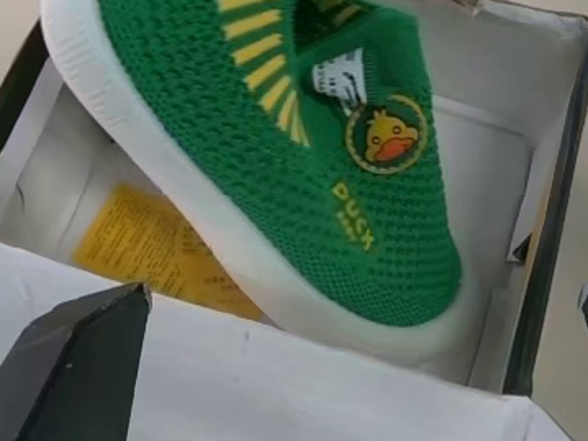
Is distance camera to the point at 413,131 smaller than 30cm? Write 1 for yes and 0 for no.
1
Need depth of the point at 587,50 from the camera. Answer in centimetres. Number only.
20.8
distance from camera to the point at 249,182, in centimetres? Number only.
17.3
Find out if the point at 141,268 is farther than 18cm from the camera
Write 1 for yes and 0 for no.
1
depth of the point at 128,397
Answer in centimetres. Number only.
9.3
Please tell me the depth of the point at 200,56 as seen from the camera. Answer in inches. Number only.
6.4
